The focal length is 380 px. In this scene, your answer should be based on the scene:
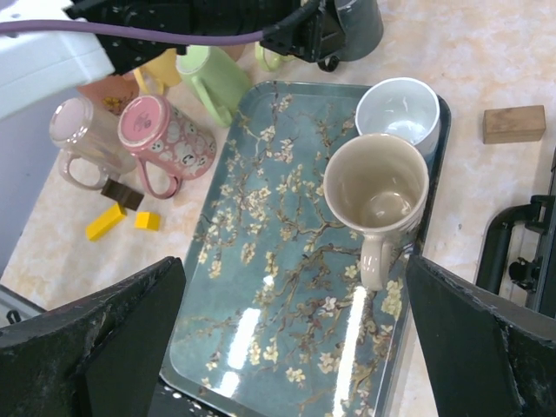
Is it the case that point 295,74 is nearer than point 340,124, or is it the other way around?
point 340,124

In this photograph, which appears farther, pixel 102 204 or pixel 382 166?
pixel 102 204

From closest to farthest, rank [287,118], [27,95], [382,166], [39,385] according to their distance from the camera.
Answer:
[39,385] < [27,95] < [382,166] < [287,118]

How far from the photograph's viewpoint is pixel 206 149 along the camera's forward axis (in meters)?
0.574

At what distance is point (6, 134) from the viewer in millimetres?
720

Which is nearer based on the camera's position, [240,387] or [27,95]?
[27,95]

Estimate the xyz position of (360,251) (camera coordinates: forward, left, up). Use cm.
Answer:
(45.3, -10.0, -5.3)

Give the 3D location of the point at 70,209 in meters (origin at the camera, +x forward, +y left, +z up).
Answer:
(0.690, 0.367, -0.003)

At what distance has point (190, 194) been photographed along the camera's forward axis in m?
0.591

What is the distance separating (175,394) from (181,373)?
0.028 m

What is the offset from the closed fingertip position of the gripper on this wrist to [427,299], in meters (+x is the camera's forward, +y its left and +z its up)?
(-0.027, -0.043, -0.009)

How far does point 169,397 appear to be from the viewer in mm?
506

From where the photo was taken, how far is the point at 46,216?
711mm

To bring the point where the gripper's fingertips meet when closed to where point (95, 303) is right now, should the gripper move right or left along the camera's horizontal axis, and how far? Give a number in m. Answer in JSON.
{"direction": "left", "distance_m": 0.051}

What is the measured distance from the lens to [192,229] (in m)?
0.571

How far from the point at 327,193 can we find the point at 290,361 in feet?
0.750

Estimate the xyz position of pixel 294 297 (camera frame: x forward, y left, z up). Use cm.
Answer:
(47.0, -2.2, -11.2)

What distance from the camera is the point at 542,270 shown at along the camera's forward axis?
1.066 feet

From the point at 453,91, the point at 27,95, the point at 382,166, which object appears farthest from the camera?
the point at 453,91

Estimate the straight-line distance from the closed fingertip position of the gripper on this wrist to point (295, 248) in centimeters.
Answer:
34.0

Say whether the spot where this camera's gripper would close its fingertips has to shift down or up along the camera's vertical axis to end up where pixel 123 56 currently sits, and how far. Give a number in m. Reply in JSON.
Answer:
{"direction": "up", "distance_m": 0.143}

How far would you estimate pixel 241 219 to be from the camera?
1.755ft

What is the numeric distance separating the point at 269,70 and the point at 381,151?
291 mm

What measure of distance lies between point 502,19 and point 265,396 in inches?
22.25

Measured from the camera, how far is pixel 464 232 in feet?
1.363

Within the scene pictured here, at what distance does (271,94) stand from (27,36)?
0.353 meters

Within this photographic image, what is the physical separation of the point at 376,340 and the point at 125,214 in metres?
0.442
